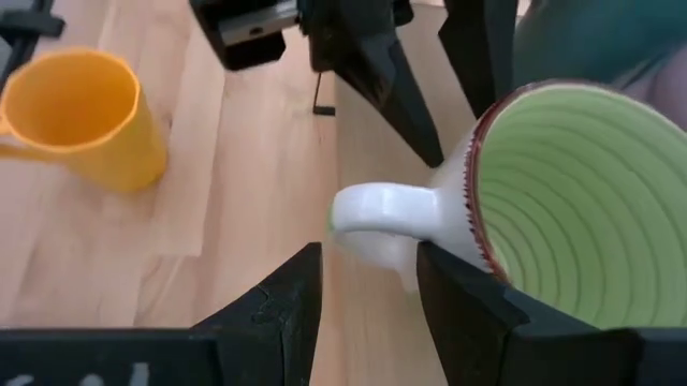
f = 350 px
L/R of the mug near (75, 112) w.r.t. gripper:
left
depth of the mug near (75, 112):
29 centimeters
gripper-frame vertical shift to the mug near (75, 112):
2 centimeters up
